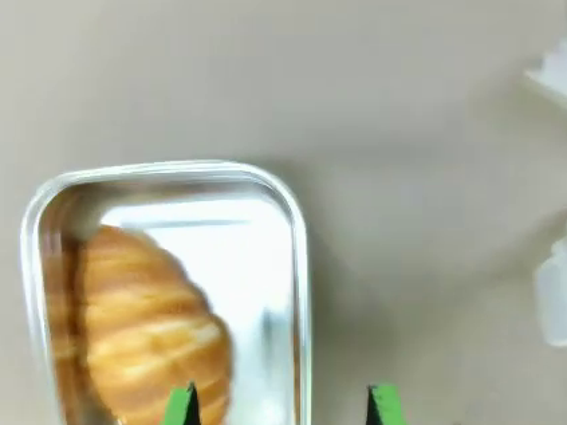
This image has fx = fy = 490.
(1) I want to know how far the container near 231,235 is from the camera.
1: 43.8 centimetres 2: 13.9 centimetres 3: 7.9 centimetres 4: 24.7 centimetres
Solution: 4: 24.7 centimetres
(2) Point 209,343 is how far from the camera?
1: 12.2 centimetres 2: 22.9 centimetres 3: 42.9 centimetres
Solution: 2: 22.9 centimetres
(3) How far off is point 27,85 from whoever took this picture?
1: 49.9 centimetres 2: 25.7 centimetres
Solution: 2: 25.7 centimetres
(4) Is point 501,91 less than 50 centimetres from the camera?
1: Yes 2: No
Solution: 1: Yes
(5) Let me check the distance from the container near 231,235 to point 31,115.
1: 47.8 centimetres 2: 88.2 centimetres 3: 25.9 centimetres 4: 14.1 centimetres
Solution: 4: 14.1 centimetres
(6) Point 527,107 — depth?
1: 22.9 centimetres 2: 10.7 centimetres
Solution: 1: 22.9 centimetres
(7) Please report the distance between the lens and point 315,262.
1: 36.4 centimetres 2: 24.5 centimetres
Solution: 2: 24.5 centimetres
